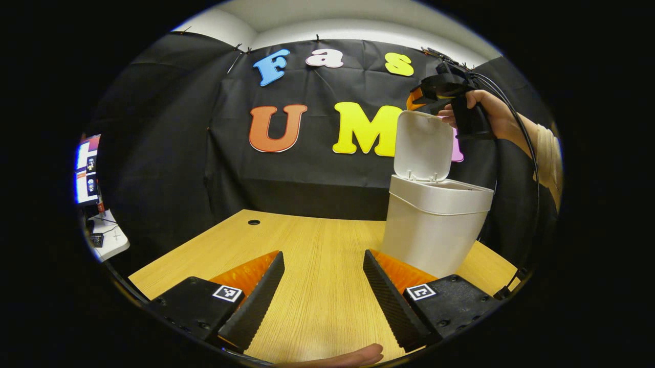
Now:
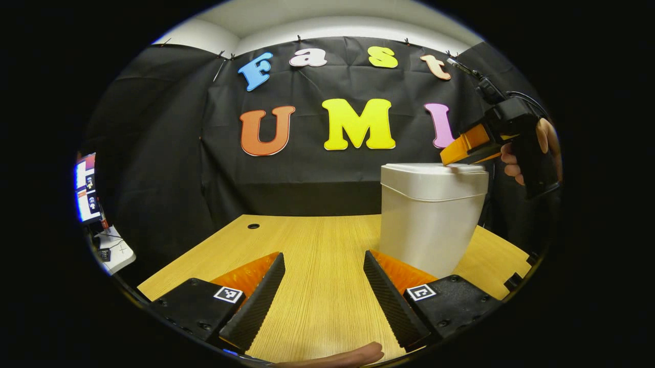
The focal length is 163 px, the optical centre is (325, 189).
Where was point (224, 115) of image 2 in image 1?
[235, 108]
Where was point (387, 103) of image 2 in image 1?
[399, 111]
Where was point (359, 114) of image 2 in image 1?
[370, 120]
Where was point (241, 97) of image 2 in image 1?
[254, 92]
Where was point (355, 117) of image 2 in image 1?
[366, 123]
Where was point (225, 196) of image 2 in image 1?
[227, 189]
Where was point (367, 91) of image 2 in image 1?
[381, 97]
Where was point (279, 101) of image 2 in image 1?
[292, 99]
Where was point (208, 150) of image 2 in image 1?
[214, 142]
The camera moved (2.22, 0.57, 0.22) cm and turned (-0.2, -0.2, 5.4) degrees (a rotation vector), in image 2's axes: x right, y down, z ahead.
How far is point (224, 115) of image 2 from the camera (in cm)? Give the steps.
Same point in image 1: (235, 108)
Lens distortion: too large to triangulate
Depth ≈ 69.5 cm
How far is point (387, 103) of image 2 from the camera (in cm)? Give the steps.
Same point in image 1: (399, 111)
Lens distortion: too large to triangulate
Depth ≈ 66.7 cm
